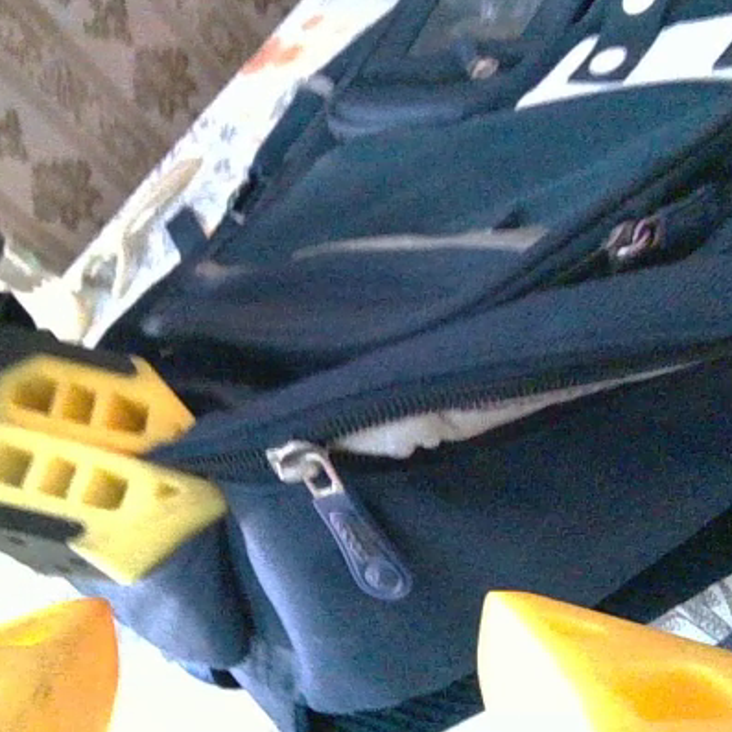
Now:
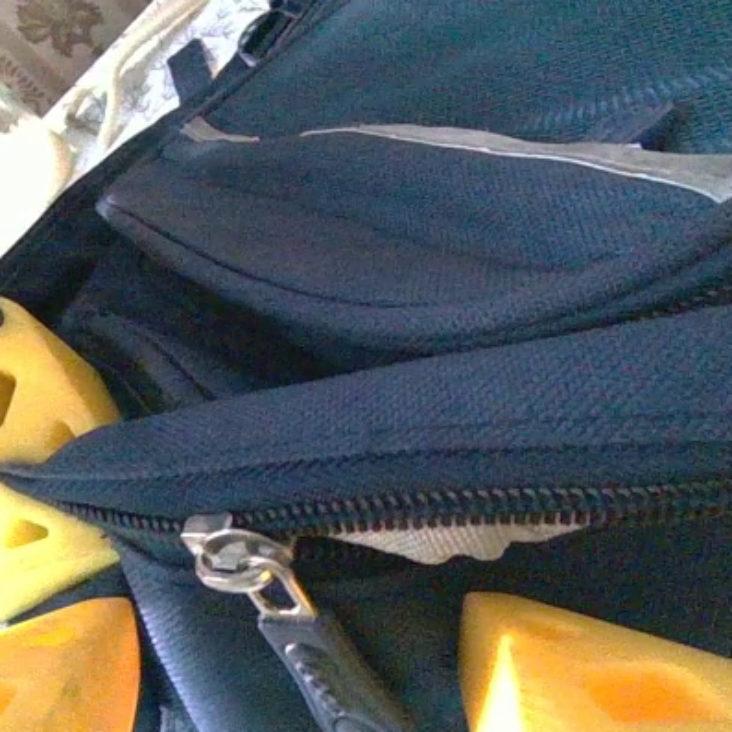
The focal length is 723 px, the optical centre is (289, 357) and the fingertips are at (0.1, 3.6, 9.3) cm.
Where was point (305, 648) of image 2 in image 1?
[341, 512]
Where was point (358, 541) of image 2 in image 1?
[362, 445]
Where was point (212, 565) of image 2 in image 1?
[284, 470]
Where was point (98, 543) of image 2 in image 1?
[209, 494]
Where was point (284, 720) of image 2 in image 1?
[338, 584]
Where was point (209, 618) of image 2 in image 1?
[283, 520]
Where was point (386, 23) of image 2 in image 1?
[338, 177]
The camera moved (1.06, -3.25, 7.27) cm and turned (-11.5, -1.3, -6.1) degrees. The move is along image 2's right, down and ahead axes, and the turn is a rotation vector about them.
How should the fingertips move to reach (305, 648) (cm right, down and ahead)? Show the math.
Match in image 1: (341, 512)
Lens distortion: small
With the camera's turn undone = (341, 512) rotated by (11.5, 1.3, 6.1) degrees = (347, 370)
Disparity in y = 370 - 648 = -278 px
Pixels from centre = 370 - 357 = 13 px
Depth = (focal length × move down - pixels from centre × move ahead) / disparity = (723 × (-3.25) - 13 × 7.27) / (-278) = (-2349.75 - 94.51) / (-278) = -2444.26 / (-278) = 8.8 cm
Right of the camera = (x - centre x) × depth / focal length = (305 - 289) × 8.8 / 723 = 0.2 cm
Down from the camera = (y - centre y) × depth / focal length = (648 - 357) × 8.8 / 723 = 3.5 cm
Offset = (right, down, depth) - fingertips = (0.2, 3.5, 8.8) - (0.1, 3.6, 9.3) = (0.1, -0.1, -0.5) cm
Between the fingers? yes
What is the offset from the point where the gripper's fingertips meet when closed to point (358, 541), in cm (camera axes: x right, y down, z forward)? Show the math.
Match in image 1: (362, 445)
Lens distortion: small
With the camera's turn undone = (362, 445) rotated by (11.5, 1.3, 6.1) degrees = (376, 308)
Disparity in y = 308 - 541 = -233 px
Pixels from centre = 308 - 357 = -49 px
Depth = (focal length × move down - pixels from centre × move ahead) / disparity = (723 × (-3.25) - (-49) × 7.27) / (-233) = (-2349.75 - (-356.23)) / (-233) = -1993.52 / (-233) = 8.6 cm
Right of the camera = (x - centre x) × depth / focal length = (358 - 289) × 8.6 / 723 = 0.8 cm
Down from the camera = (y - centre y) × depth / focal length = (541 - 357) × 8.6 / 723 = 2.2 cm
Offset = (right, down, depth) - fingertips = (0.8, 2.2, 8.6) - (0.1, 3.6, 9.3) = (0.7, -1.4, -0.7) cm
Between the fingers? maybe
